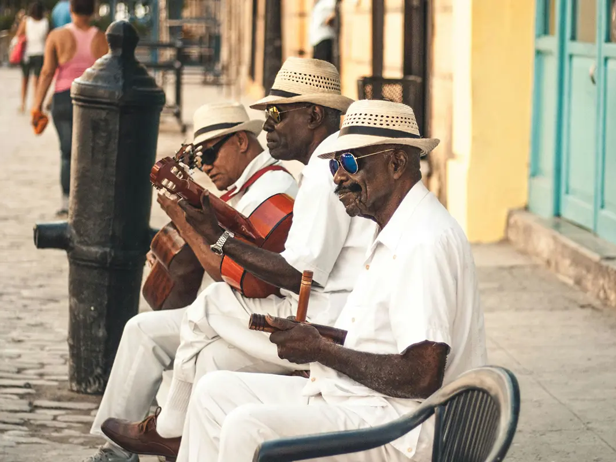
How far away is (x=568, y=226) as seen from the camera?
14.7m

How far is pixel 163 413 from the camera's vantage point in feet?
26.4

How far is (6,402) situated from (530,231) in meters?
5.73

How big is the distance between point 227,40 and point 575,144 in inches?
1998

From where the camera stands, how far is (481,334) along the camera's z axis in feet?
20.1

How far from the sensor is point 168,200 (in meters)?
7.97

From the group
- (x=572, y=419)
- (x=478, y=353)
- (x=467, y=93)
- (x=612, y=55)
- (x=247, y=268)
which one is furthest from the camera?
(x=467, y=93)

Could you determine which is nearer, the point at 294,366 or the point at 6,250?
the point at 294,366

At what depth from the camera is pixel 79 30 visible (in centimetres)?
1826

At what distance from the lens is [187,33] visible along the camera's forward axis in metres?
73.2

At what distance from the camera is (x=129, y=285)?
419 inches

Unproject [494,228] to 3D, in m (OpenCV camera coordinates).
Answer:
(1.37, -0.01, 16.33)

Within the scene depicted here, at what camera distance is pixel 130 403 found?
28.7ft

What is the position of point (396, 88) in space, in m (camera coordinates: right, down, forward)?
(0.76, -1.22, 19.06)

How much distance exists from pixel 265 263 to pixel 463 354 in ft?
5.41

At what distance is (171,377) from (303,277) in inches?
91.4

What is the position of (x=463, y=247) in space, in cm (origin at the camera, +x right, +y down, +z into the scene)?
(42, 4, 597)

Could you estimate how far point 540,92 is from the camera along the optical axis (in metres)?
16.0

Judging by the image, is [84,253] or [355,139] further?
[84,253]

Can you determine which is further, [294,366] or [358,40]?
[358,40]

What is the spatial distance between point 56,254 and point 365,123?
11.3 meters

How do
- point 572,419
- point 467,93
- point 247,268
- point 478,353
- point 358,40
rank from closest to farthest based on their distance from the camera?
point 478,353 → point 247,268 → point 572,419 → point 467,93 → point 358,40

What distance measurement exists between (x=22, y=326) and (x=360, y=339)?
23.7ft
